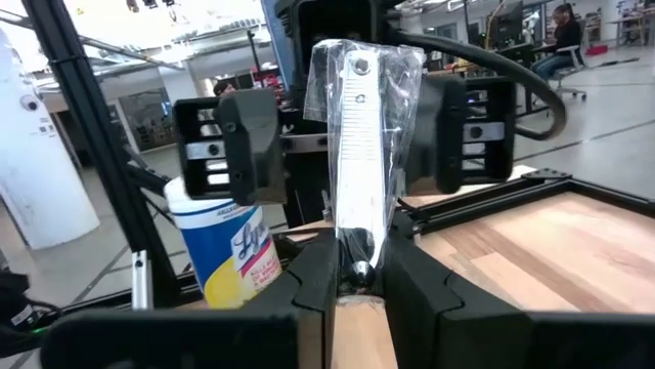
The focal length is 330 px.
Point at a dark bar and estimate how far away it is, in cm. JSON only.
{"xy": [55, 32], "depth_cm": 40.6}
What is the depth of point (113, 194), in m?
0.46
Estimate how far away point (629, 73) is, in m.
5.14
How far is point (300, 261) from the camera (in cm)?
8.0
